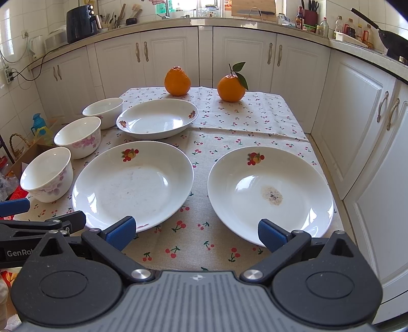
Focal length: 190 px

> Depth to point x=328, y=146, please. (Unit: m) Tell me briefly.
Roughly 0.959 m from the viewpoint.
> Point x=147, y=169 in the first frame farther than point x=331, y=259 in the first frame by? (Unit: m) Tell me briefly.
0.247 m, approximately.
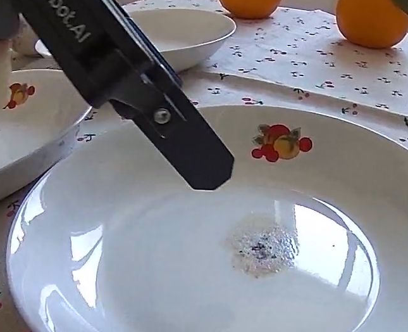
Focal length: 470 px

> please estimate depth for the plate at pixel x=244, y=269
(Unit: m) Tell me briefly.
0.185 m or so.
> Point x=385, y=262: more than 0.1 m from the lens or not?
Yep
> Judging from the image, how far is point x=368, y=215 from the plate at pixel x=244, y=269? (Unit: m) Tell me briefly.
Close to 0.064 m.
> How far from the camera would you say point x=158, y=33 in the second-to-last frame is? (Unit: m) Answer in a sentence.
I'd say 0.914 m.
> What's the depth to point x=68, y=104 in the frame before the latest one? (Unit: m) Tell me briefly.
1.339 m or so.
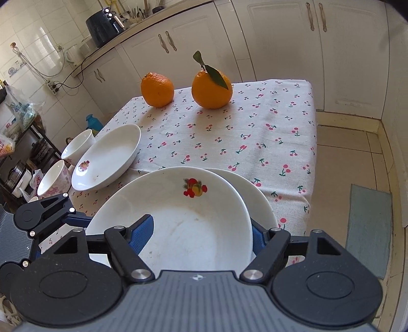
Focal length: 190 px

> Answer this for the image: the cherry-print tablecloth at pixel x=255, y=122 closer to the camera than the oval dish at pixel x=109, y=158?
Yep
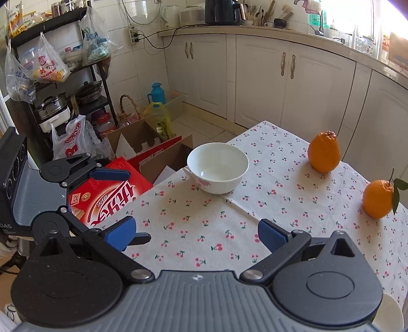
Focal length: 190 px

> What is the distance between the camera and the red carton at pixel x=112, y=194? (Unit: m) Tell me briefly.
0.544 m from the camera.
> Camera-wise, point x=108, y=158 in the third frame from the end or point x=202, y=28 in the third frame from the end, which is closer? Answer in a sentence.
Point x=108, y=158 in the third frame from the end is nearer the lens.
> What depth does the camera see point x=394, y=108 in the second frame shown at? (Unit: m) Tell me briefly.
Estimated at 0.334 m.
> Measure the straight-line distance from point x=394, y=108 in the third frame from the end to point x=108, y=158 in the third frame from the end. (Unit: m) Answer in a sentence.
It's about 0.222 m.
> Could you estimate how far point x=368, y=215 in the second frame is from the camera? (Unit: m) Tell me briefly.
Estimated at 0.204 m.
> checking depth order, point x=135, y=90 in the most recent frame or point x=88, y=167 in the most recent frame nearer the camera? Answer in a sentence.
Point x=88, y=167 in the most recent frame is the nearer one.
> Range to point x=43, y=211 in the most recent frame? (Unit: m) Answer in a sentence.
Its depth is about 0.143 m.
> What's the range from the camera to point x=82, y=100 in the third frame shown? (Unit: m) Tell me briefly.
1.613 m, roughly.
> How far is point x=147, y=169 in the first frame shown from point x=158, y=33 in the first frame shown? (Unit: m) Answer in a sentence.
They're about 1.068 m apart.
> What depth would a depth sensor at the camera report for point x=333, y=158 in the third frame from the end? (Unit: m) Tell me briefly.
0.233 m, roughly.
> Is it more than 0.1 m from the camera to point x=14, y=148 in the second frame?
Yep
